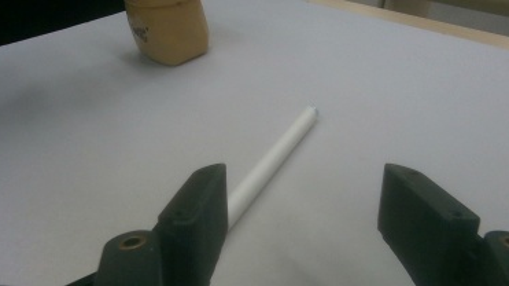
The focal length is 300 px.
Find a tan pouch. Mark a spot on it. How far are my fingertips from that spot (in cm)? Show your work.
Where the fingertips would meet: at (301, 187), depth ≈ 11.2 cm
Tan pouch: at (168, 24), depth ≈ 27.7 cm
Ahead = object depth − fingertip depth = 27.7 − 11.2 = 16.5 cm
Right of the fingertips ≈ -11.1 cm
Down from the fingertips ≈ -14.1 cm
Total distance = √(ahead² + right² + down²) = √(16.5² + (-11.1)² + (-14.1)²) = 24.4 cm
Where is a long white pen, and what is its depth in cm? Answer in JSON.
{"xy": [243, 195], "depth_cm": 17.5}
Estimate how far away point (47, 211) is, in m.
0.181
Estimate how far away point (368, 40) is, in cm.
32.4
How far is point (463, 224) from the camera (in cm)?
6.7
